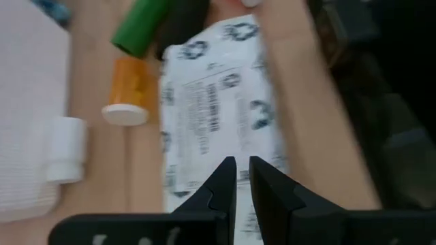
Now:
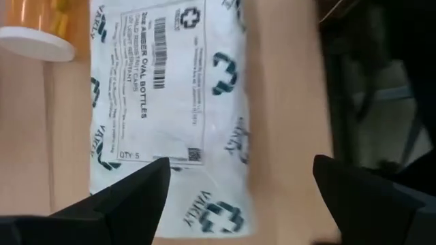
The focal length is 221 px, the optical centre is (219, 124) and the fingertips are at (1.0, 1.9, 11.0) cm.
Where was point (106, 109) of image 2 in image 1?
[176, 152]
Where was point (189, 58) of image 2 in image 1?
[233, 107]
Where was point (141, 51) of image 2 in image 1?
[198, 107]
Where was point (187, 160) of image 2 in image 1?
[238, 184]
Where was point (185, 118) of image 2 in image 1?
[235, 149]
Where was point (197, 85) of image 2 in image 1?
[241, 124]
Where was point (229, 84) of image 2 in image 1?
[265, 120]
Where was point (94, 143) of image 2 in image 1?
[166, 179]
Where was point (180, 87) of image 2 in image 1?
[230, 127]
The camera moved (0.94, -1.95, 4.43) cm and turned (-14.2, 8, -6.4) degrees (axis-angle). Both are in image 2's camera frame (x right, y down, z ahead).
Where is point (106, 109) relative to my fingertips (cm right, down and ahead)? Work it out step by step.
In image 1: (176, 152)
Lens distortion: small
Without the rotation = (176, 152) rotated by (14.2, -8, 6.4) degrees = (143, 90)
Shift in x = 143 − 106 = 37 px
Pixels from centre = 143 − 219 = -76 px
Depth = (focal length × move right − pixels from centre × move ahead) ÷ shift = (221 × 0.94 − (-76) × 4.43) ÷ 37 = (207.74 − (-336.68)) ÷ 37 = 544.42 ÷ 37 = 14.7 cm
Right of the camera = (x − centre x) × depth ÷ focal length = (106 − 219) × 14.7 ÷ 221 = -7.5 cm
Down from the camera = (y − centre y) × depth ÷ focal length = (109 − 124) × 14.7 ÷ 221 = -1.0 cm
From the fingertips = (right, down, depth) − fingertips = (-7.5, -1.0, 14.7) − (1.0, 1.9, 11.0) = (-8.5, -2.9, 3.7) cm
If I closed now, would that point be between the fingertips? no
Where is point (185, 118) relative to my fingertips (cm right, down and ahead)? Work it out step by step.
In image 1: (235, 149)
Lens distortion: small
Without the rotation = (235, 149) rotated by (14.2, -8, 6.4) degrees = (204, 94)
Shift in y = 94 − 118 = -24 px
Pixels from centre = 94 − 124 = -30 px
Depth = (focal length × move down − pixels from centre × move ahead) ÷ shift = (221 × (-1.95) − (-30) × 4.43) ÷ (-24) = (-430.95 − (-132.9)) ÷ (-24) = -298.05 ÷ (-24) = 12.4 cm
Right of the camera = (x − centre x) × depth ÷ focal length = (185 − 219) × 12.4 ÷ 221 = -1.9 cm
Down from the camera = (y − centre y) × depth ÷ focal length = (118 − 124) × 12.4 ÷ 221 = -0.3 cm
From the fingertips = (right, down, depth) − fingertips = (-1.9, -0.3, 12.4) − (1.0, 1.9, 11.0) = (-2.9, -2.2, 1.4) cm
If I closed now, would that point be between the fingertips? no
